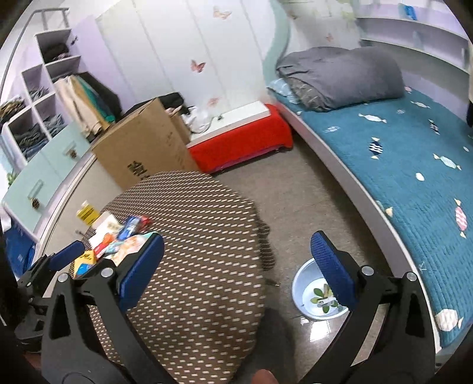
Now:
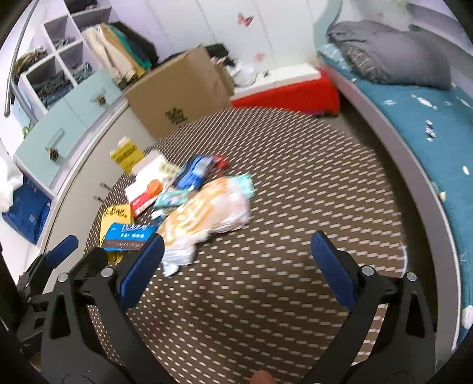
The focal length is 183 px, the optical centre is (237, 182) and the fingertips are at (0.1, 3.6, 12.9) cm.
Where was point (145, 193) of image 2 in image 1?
[102, 243]
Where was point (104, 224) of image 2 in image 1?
[76, 264]
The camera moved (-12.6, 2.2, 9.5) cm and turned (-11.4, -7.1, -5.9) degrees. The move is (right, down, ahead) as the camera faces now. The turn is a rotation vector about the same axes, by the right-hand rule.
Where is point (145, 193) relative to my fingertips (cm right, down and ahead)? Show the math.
Match in image 1: (102, 243)
Lens distortion: too large to triangulate
Depth by eye ≈ 28.8 cm
Right of the camera ≈ -16.0 cm
Down from the camera ≈ 2.0 cm
From the fingertips = (right, down, depth) - fingertips = (-16.0, 2.0, 28.8) - (0.1, 3.6, 12.9) = (-16.1, -1.6, 15.9) cm
Between the fingers? no
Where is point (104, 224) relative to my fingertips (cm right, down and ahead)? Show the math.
Match in image 1: (76, 264)
Lens distortion: too large to triangulate
Depth by eye ≈ 23.6 cm
Right of the camera ≈ -22.1 cm
Down from the camera ≈ 7.0 cm
From the fingertips = (right, down, depth) - fingertips = (-22.1, 7.0, 23.6) - (0.1, 3.6, 12.9) = (-22.2, 3.4, 10.7) cm
Between the fingers? no
